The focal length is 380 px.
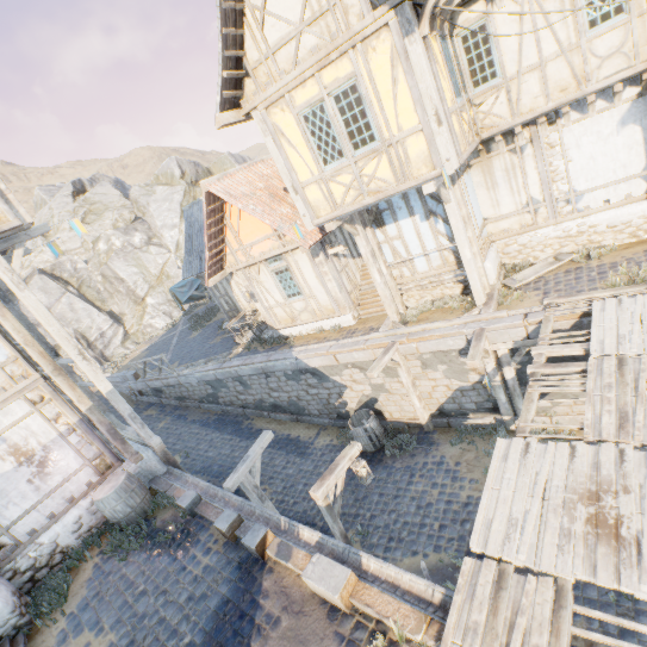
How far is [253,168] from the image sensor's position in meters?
13.9

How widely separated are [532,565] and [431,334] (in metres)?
6.63

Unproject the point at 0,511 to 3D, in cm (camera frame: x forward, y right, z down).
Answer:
(854, -714, 419)

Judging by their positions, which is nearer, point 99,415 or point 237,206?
point 99,415

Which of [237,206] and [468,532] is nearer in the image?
[468,532]

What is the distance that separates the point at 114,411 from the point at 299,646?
19.2 m

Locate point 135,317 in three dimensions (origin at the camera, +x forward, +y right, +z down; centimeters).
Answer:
(4136, -1988, -52)

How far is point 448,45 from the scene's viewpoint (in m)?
8.96

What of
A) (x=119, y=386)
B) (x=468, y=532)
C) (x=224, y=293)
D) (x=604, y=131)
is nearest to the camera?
(x=468, y=532)

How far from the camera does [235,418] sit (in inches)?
667

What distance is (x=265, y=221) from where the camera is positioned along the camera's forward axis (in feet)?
39.5

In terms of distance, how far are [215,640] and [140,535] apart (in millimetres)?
3747

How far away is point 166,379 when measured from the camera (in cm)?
1846

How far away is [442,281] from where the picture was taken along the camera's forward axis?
1139 centimetres

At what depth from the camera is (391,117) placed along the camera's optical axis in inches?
318

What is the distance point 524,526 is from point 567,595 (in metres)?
0.92

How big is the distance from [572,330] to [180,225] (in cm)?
3918

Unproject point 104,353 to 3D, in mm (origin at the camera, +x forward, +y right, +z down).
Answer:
(40565, -22760, 3210)

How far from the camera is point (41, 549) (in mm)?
8775

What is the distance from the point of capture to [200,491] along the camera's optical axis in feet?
30.2

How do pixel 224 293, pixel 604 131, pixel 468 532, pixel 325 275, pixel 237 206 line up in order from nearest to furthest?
pixel 468 532 → pixel 604 131 → pixel 237 206 → pixel 325 275 → pixel 224 293

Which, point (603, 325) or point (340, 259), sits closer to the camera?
point (603, 325)

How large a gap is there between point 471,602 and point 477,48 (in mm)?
11239
